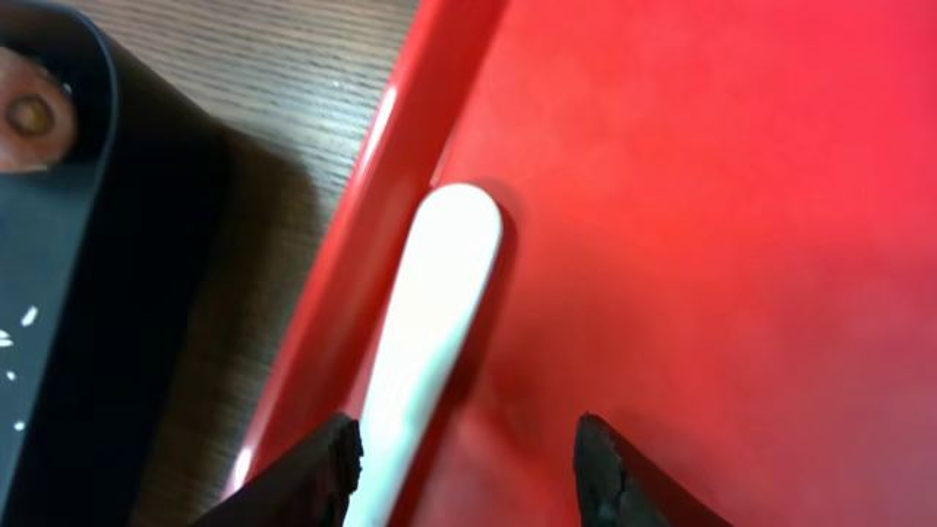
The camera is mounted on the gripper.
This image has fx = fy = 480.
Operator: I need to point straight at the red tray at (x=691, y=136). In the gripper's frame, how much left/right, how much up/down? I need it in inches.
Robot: 2.1 right, 2.0 up
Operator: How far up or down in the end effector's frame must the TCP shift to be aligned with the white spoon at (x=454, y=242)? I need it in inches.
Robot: 1.1 up
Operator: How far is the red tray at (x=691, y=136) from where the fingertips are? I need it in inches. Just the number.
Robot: 3.4
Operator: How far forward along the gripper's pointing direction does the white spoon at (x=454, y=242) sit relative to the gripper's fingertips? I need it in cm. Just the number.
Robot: 3.7
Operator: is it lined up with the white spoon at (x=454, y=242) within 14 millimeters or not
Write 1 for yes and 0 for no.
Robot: 0
